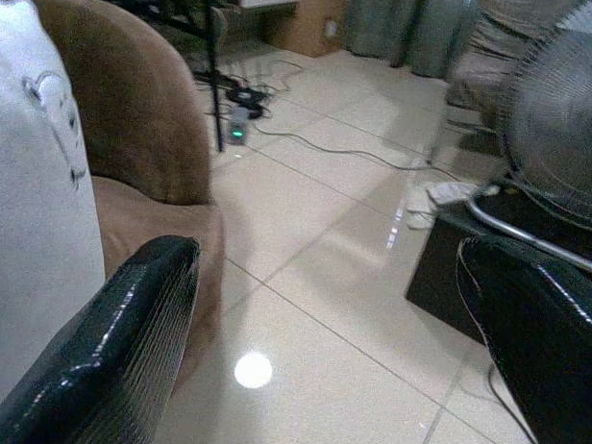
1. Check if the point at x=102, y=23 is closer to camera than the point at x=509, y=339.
Nope
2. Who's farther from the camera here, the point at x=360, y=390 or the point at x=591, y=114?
The point at x=360, y=390
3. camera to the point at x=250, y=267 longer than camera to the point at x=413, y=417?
Yep
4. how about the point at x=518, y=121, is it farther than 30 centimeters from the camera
Yep
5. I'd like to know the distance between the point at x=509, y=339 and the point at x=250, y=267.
105.6 centimeters
